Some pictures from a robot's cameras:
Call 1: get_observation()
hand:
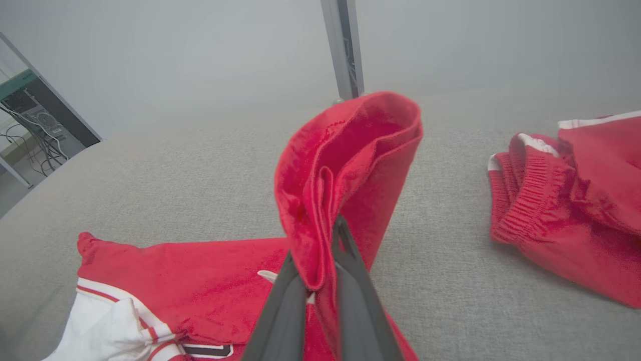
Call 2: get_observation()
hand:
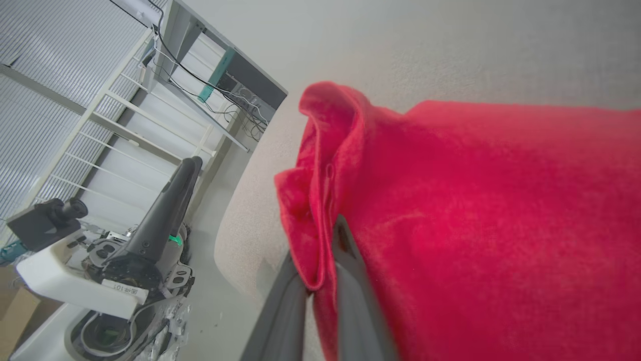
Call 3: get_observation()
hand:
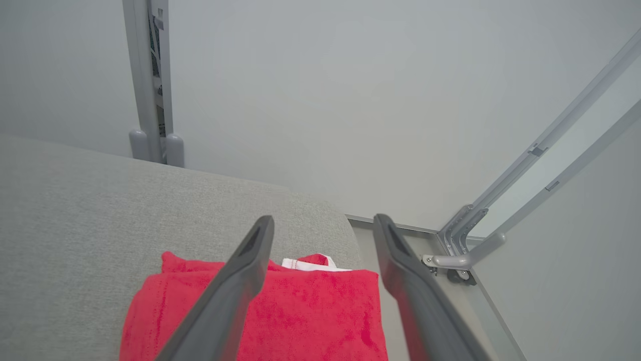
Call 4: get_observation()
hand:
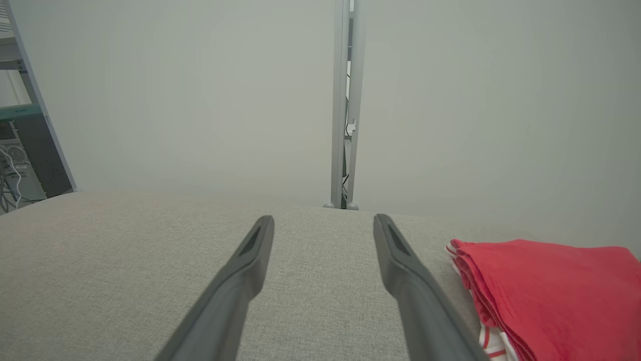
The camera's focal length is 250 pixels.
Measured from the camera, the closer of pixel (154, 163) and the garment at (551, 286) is the garment at (551, 286).
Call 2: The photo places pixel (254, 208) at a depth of 17.7 in.
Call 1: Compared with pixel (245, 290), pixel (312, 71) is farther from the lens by 18.8 in.
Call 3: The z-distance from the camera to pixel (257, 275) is 3.3 in.
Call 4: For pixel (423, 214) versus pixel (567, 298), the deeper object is pixel (423, 214).
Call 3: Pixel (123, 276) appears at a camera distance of 8.8 in.
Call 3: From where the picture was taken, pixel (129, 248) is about 9.6 in away.
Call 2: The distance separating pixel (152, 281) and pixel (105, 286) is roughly 1.3 in.
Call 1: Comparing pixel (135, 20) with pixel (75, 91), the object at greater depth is pixel (75, 91).
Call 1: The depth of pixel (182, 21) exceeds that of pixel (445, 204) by 15.9 in.
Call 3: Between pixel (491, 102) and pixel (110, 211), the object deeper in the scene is pixel (491, 102).
